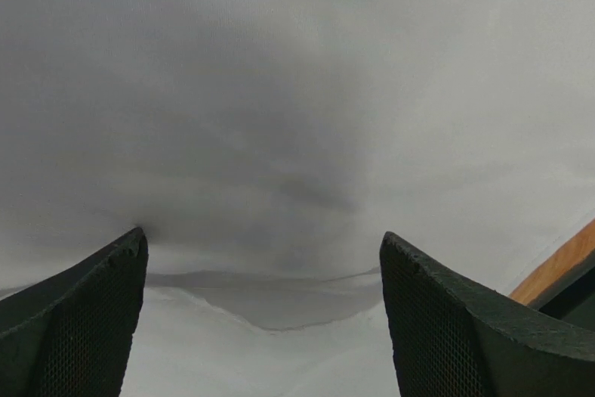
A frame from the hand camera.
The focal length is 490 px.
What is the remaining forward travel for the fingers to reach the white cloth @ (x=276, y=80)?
Something like 0.9 inches.
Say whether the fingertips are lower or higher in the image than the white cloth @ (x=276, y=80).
The fingertips are lower in the image.
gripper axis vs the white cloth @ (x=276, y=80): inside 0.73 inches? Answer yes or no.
no
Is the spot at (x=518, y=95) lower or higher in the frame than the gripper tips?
In the frame, the spot at (x=518, y=95) appears higher than the gripper tips.
